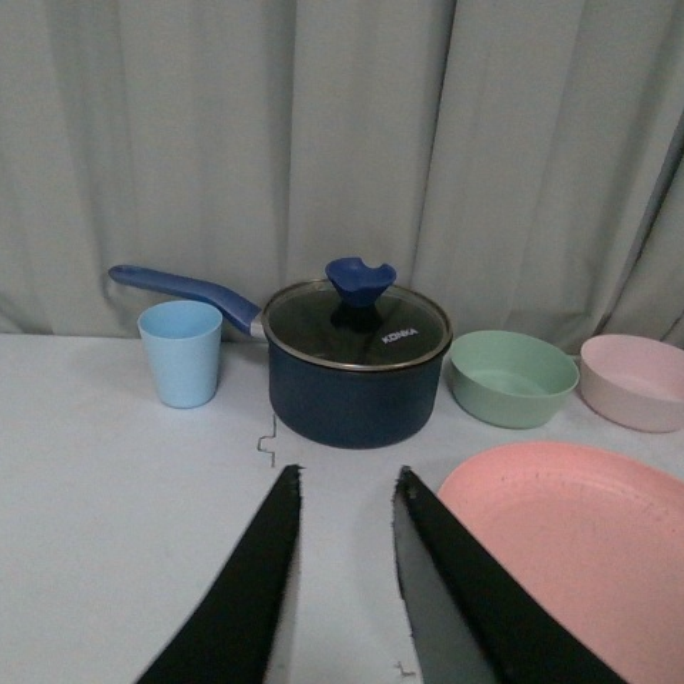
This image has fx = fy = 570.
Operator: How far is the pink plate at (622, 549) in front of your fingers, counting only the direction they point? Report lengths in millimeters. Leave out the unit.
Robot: 198
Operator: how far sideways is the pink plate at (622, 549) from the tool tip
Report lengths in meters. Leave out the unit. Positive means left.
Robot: -0.230
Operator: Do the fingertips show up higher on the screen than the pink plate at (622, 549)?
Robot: yes
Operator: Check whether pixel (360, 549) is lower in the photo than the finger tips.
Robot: yes
